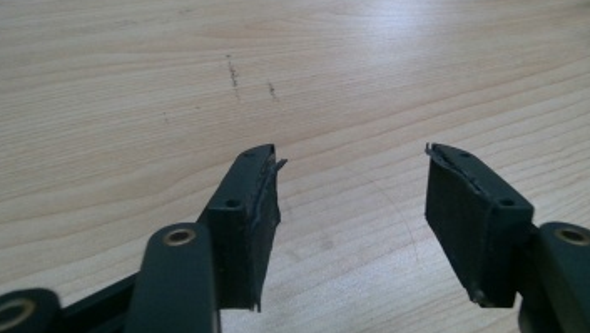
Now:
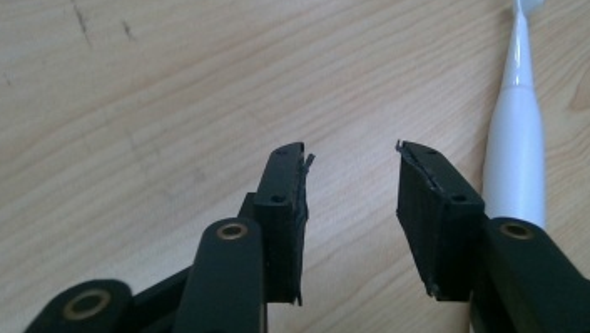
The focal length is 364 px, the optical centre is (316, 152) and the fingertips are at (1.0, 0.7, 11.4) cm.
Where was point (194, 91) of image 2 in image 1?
[328, 158]
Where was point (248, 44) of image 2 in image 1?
[381, 122]
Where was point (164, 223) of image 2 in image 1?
[290, 284]
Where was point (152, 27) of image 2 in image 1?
[294, 92]
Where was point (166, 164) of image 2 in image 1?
[296, 225]
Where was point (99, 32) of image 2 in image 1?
[247, 88]
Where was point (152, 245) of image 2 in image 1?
[277, 305]
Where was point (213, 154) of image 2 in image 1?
[341, 224]
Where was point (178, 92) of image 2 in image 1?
[312, 156]
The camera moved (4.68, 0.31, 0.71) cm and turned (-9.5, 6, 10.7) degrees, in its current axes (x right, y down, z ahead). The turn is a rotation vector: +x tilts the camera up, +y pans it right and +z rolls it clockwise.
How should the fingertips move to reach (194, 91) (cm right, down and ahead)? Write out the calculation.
Match in image 1: (328, 158)
Lens distortion: small
With the camera's turn undone = (328, 158) rotated by (9.5, -6, -10.7) degrees = (285, 99)
Disparity in x = 285 - 194 = 91 px
Pixels from centre = 285 - 316 = -31 px
Depth = (focal length · move right - pixels from centre · move ahead) / disparity = (364 · 4.68 - (-31) · 0.71) / 91 = (1703.52 - (-22.01)) / 91 = 1725.53 / 91 = 19.0 cm
Right of the camera = (x - centre x) · depth / focal length = (194 - 316) · 19.0 / 364 = -6.4 cm
Down from the camera = (y - centre y) · depth / focal length = (91 - 152) · 19.0 / 364 = -3.2 cm
From the fingertips = (right, down, depth) - fingertips = (-6.4, -3.2, 19.0) - (1.0, 0.7, 11.4) = (-7.4, -3.9, 7.6) cm
Between the fingers? no
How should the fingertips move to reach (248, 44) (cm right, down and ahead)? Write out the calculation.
Match in image 1: (381, 122)
Lens distortion: small
With the camera's turn undone = (381, 122) rotated by (9.5, -6, -10.7) degrees = (331, 53)
Disparity in x = 331 - 248 = 83 px
Pixels from centre = 331 - 316 = 15 px
Depth = (focal length · move right - pixels from centre · move ahead) / disparity = (364 · 4.68 - 15 · 0.71) / 83 = (1703.52 - 10.65) / 83 = 1692.87 / 83 = 20.4 cm
Right of the camera = (x - centre x) · depth / focal length = (248 - 316) · 20.4 / 364 = -3.8 cm
Down from the camera = (y - centre y) · depth / focal length = (44 - 152) · 20.4 / 364 = -6.1 cm
From the fingertips = (right, down, depth) - fingertips = (-3.8, -6.1, 20.4) - (1.0, 0.7, 11.4) = (-4.8, -6.8, 9.0) cm
Between the fingers? no
